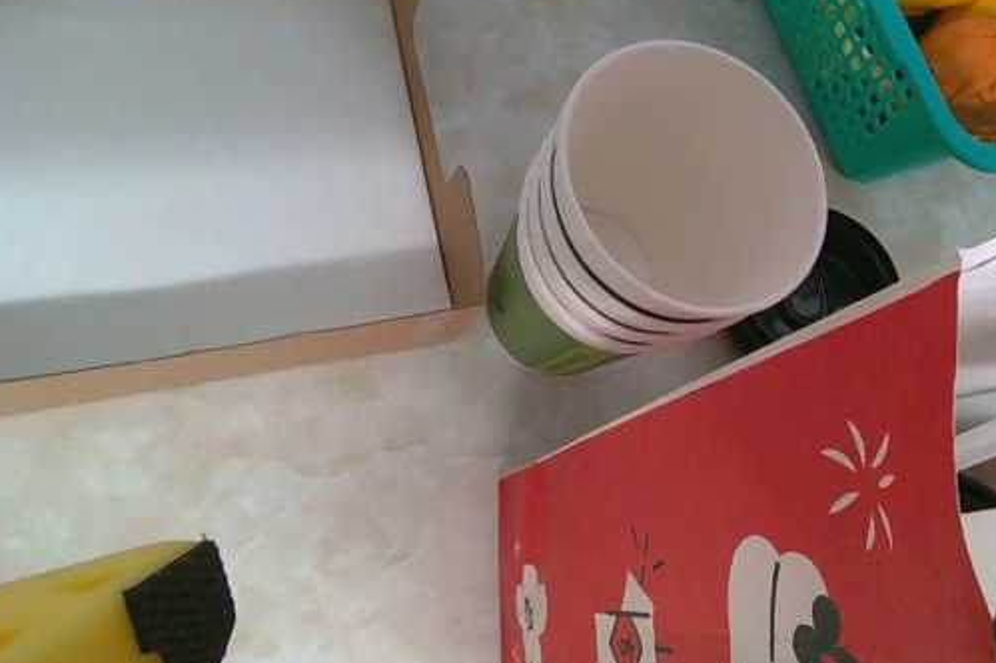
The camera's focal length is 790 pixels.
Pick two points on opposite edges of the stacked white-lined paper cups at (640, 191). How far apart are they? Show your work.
Physical span: about 8.6 cm
Edge pixels: (603, 59), (683, 340)
Apparent span = sqrt((683 - 603)^2 + (340 - 59)^2) = 292 px
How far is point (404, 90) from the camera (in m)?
0.37
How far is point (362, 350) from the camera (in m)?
0.32
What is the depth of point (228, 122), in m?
0.33
